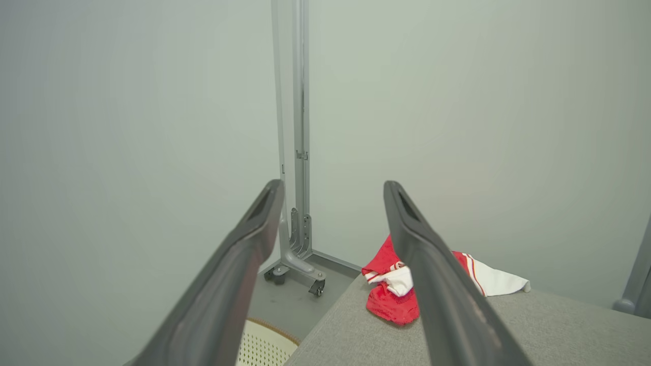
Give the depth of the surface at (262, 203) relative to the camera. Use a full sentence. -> Relative to the camera, the surface at (262, 203) sits at a depth of 90mm.
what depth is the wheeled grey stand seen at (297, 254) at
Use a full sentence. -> Relative to the camera, the wheeled grey stand seen at (297, 254) sits at a depth of 1038mm.
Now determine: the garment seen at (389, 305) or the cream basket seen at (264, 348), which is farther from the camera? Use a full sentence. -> Checking the garment seen at (389, 305) against the cream basket seen at (264, 348), the farther from the camera turns out to be the cream basket.
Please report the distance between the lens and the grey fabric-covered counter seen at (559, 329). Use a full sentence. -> The picture puts the grey fabric-covered counter seen at (559, 329) at a depth of 324mm.
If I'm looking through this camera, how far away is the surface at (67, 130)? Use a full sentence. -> Seen from the camera, the surface at (67, 130) lies at a depth of 405mm.
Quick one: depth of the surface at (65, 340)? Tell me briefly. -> From the lens, the surface at (65, 340) is about 429mm away.
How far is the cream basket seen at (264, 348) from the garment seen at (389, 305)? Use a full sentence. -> The real-world distance between the cream basket seen at (264, 348) and the garment seen at (389, 305) is approximately 423mm.
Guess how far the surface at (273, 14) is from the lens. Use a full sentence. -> Relative to the camera, the surface at (273, 14) sits at a depth of 825mm.
